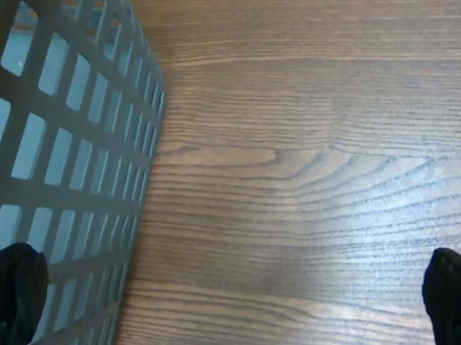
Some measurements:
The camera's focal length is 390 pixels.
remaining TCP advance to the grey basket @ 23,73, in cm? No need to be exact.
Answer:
The grey basket @ 23,73: 6 centimetres.
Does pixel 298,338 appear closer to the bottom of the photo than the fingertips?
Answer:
Yes.
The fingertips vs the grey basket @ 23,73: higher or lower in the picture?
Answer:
The fingertips are lower in the picture.
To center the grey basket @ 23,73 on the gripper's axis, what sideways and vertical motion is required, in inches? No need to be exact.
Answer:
It's 3 inches left and 1 inch up.
